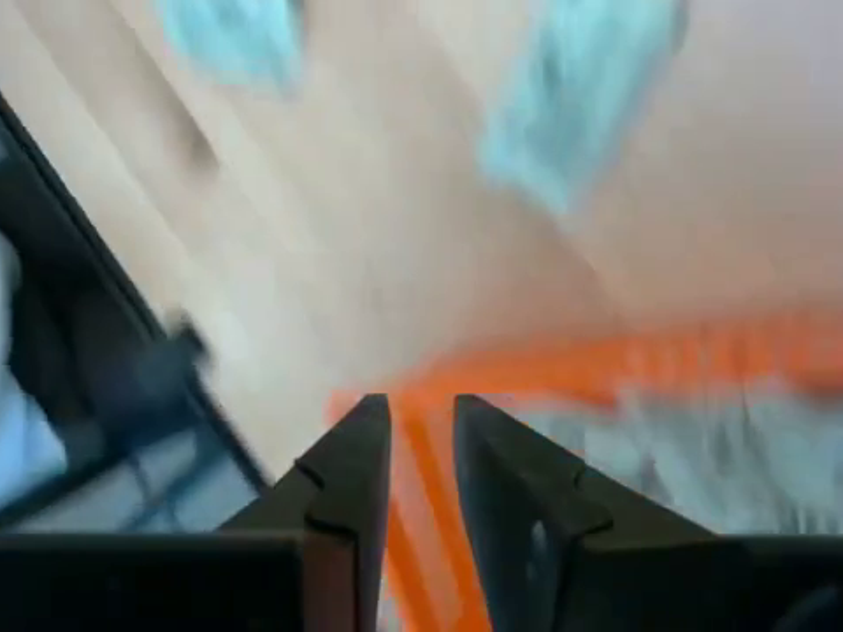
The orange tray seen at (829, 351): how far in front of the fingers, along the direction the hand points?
0.038 m
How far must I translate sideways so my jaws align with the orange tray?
0.110 m right
